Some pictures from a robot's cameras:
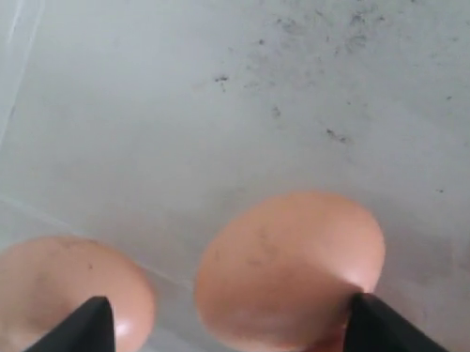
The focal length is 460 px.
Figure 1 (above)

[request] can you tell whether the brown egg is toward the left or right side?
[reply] Left
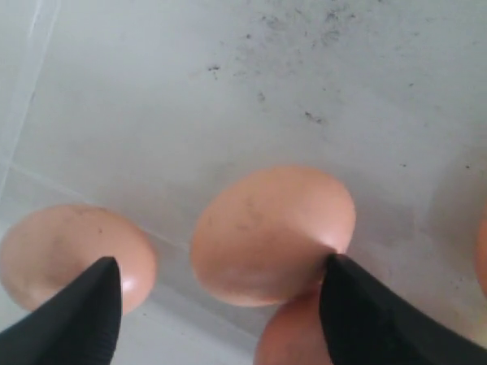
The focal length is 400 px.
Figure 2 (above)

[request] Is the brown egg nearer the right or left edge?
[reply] Left
